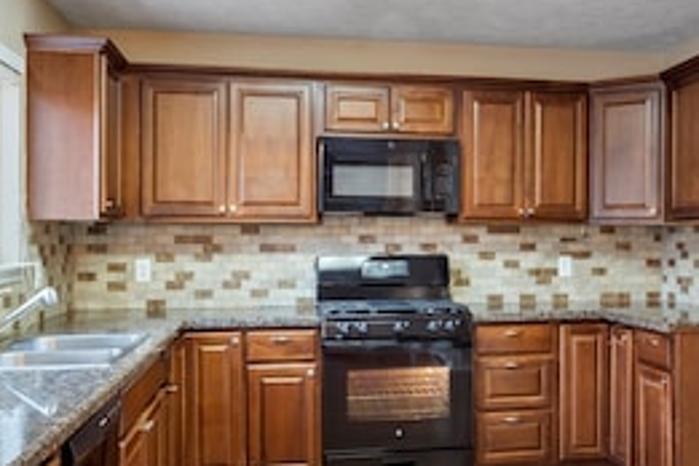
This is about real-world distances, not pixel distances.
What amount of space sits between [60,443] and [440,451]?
2470mm

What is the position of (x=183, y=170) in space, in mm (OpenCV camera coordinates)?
(-798, -308, 4175)

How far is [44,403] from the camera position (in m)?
1.94

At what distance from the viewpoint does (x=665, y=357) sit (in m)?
3.43

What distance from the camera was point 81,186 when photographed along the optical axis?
3.67 metres

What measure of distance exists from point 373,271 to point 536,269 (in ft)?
3.13

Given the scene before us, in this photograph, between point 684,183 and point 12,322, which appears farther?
point 684,183

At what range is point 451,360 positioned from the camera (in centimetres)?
388

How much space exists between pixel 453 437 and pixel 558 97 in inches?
74.2

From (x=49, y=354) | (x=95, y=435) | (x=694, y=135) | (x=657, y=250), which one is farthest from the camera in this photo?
(x=657, y=250)

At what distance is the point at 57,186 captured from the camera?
3660 mm

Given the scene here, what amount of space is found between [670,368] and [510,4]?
180cm

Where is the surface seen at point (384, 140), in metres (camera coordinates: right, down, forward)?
(0.20, -0.47, 4.19)

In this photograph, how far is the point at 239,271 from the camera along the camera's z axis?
14.6 ft

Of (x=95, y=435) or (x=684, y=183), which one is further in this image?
(x=684, y=183)

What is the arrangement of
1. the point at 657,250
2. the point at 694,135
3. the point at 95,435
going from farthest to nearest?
1. the point at 657,250
2. the point at 694,135
3. the point at 95,435

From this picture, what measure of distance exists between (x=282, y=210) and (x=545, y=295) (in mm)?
1581

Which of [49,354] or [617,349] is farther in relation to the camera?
[617,349]

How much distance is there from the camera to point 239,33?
441cm

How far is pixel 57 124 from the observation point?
3.67 metres

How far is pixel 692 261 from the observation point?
424 cm

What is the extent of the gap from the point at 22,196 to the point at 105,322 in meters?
0.65

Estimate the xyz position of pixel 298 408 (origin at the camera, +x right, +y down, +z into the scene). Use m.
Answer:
(-0.22, 0.84, 3.88)
